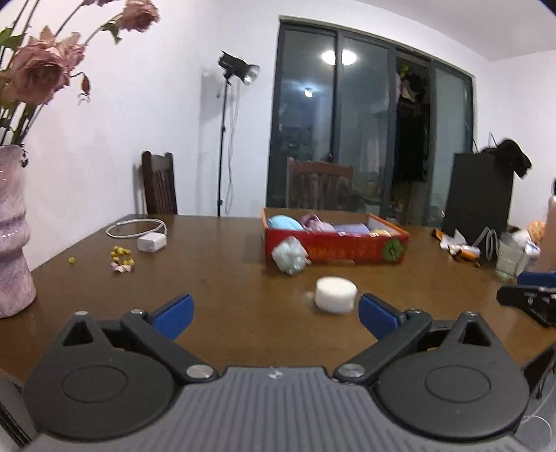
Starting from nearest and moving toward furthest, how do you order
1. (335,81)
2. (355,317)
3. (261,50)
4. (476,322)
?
(476,322)
(355,317)
(261,50)
(335,81)

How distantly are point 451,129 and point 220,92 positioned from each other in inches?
95.04

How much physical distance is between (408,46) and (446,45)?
1.948 ft

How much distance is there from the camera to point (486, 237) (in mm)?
592

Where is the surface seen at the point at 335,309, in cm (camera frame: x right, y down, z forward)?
(8.3, 10.9, 35.0)

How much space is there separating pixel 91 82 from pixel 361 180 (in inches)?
90.54

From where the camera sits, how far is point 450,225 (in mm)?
797

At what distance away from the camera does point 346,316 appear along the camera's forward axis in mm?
346

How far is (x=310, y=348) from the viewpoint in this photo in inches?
10.92

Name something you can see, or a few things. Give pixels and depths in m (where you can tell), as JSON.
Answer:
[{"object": "black bag", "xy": [480, 199], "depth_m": 0.633}, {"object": "pink vase", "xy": [13, 240]}, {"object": "white round puff", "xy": [336, 298], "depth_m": 0.347}, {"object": "red cardboard box", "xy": [334, 247], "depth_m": 0.522}]

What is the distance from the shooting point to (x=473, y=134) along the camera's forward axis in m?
2.193

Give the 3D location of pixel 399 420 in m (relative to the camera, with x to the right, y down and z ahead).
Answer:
(0.026, 0.039, 0.039)

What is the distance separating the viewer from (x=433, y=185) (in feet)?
7.812

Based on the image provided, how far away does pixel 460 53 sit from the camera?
6.171ft

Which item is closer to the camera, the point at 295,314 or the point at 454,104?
the point at 295,314

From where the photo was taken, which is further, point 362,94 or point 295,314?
point 362,94

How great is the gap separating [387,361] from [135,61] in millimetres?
1065

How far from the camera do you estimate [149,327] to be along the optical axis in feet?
0.267
